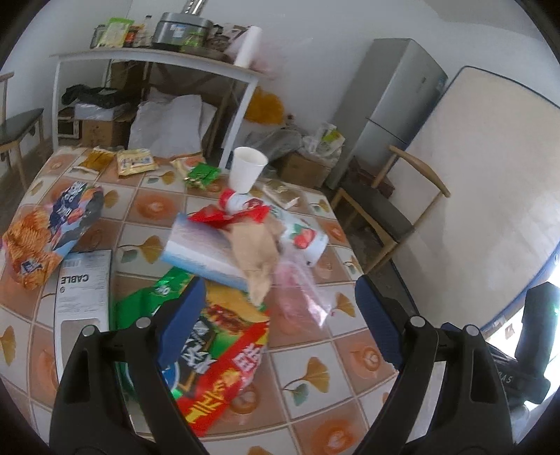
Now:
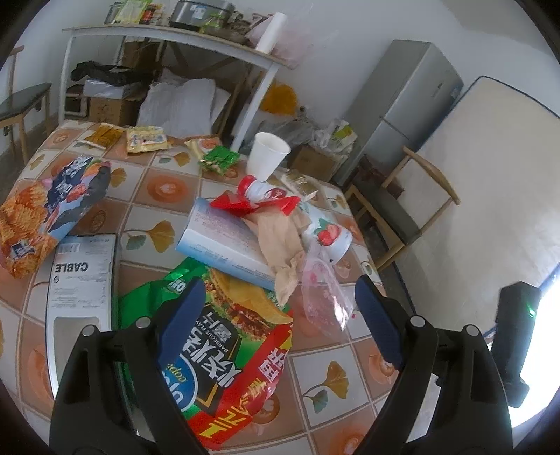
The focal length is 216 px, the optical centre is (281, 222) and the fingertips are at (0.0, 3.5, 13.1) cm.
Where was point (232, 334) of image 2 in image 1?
[209, 329]
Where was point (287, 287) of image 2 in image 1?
[259, 289]
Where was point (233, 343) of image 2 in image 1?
[210, 337]
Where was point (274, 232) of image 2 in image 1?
[248, 239]
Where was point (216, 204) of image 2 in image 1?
[194, 218]
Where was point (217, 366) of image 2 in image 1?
[194, 356]
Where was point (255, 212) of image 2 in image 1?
[231, 223]
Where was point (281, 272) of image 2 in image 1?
[253, 275]
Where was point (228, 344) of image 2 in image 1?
[205, 337]
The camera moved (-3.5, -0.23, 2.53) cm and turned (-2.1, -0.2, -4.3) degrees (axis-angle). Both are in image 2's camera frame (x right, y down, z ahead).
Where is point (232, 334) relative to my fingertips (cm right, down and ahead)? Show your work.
Match in image 1: (209, 329)
Lens distortion: too large to triangulate
Estimated depth ≈ 15.9 cm
Right of the camera ≈ -4.1 cm
Down from the camera ≈ 9.3 cm
Offset = (right, down, depth) − fingertips = (-4.1, 9.3, 15.9) − (0.0, 3.5, 13.1) = (-4.1, 5.8, 2.8) cm
Between the fingers? no
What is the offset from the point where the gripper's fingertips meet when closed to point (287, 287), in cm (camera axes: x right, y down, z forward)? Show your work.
Match in image 1: (259, 289)
Lens distortion: small
Corrected for the turn = (259, 289) rotated by (2.1, 0.2, 4.3) degrees = (255, 279)
Parallax in x = 255 − 287 = -32 px
Pixels from centre = 255 − 281 = -26 px
Depth = (focal length × move right − pixels from centre × move ahead) / parallax = (216 × (-3.5) − (-26) × 2.53) / (-32) = (-756 − (-65.78)) / (-32) = -690.22 / (-32) = 21.6 cm
Right of the camera ≈ 0.6 cm
Down from the camera ≈ 6.8 cm
Offset = (right, down, depth) − fingertips = (0.6, 6.8, 21.6) − (0.0, 3.5, 13.1) = (0.6, 3.3, 8.5) cm
Between the fingers? no
